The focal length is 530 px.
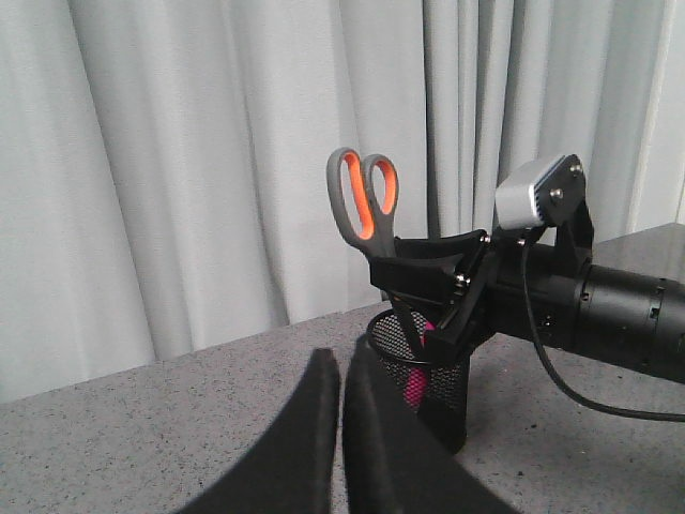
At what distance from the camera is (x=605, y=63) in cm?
75.2

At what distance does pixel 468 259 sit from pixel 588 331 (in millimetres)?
85

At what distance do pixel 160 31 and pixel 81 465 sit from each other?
14.47 inches

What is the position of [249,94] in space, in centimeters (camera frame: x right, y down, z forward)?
(-9.6, -14.5, 54.4)

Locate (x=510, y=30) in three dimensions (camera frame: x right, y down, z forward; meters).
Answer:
(0.213, -0.262, 0.679)

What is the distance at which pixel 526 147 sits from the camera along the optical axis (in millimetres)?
740

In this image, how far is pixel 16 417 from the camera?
483 mm

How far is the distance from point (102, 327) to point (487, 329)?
37.4cm

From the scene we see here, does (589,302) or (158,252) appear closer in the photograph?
(589,302)

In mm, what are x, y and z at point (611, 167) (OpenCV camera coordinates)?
(424, -108, 841)

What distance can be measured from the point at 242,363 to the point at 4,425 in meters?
0.215

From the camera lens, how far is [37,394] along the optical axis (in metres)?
0.514

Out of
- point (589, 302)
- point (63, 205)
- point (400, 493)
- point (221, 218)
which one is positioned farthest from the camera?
point (221, 218)

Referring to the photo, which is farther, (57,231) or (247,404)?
(247,404)

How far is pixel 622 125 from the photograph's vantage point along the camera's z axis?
823mm

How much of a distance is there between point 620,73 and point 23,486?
34.26 inches

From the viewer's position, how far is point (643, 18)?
2.513ft

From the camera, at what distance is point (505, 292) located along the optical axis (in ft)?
1.002

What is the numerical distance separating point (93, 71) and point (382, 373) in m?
0.466

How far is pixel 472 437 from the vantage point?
0.450m

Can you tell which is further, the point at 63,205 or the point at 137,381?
the point at 137,381

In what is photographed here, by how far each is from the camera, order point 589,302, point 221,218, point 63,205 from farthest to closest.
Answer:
point 221,218
point 63,205
point 589,302

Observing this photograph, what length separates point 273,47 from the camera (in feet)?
1.696
